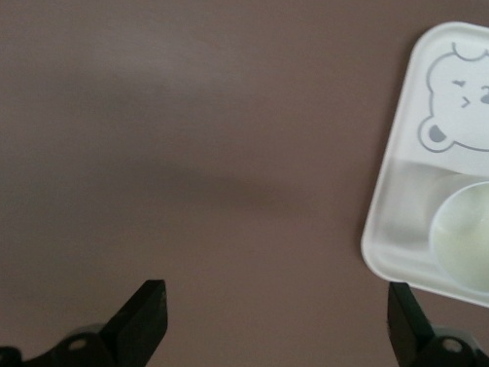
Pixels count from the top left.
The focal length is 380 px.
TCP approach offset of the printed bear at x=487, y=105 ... 15.2 centimeters
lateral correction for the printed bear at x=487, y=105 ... 16.3 centimeters right
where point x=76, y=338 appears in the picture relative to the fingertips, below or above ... below
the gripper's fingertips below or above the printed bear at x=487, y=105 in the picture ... below
